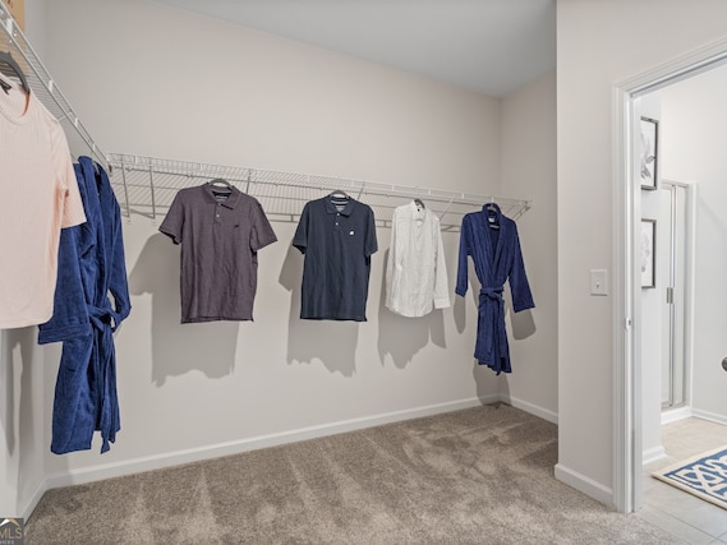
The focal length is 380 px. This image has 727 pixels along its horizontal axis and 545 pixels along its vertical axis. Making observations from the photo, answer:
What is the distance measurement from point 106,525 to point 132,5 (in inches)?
106

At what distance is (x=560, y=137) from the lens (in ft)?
7.02

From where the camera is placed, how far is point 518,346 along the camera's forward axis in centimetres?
323

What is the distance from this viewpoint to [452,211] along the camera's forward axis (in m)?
3.15

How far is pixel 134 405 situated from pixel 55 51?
6.41 ft

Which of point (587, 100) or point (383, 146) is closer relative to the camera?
point (587, 100)

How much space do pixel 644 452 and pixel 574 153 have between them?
6.03ft

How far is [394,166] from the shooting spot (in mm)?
2904

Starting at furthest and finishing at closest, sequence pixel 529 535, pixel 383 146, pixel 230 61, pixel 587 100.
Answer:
pixel 383 146, pixel 230 61, pixel 587 100, pixel 529 535

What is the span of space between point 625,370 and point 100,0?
3.34 metres

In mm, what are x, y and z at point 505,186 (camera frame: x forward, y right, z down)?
(3354, 1237, -751)

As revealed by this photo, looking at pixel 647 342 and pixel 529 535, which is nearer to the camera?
pixel 529 535

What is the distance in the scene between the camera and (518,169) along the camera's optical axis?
323 cm

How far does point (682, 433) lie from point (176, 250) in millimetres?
3689

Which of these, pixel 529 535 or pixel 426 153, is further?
pixel 426 153

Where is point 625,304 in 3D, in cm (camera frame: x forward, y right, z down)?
(184, 124, 15)

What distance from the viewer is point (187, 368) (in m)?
2.24

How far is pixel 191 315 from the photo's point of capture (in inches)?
78.4

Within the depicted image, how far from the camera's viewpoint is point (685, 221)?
3.08 metres

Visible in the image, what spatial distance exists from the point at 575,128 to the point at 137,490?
9.82 ft

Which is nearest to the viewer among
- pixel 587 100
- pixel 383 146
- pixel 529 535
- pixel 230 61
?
pixel 529 535

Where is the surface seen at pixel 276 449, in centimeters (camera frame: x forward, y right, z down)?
(240, -56, 114)

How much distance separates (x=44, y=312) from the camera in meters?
1.12
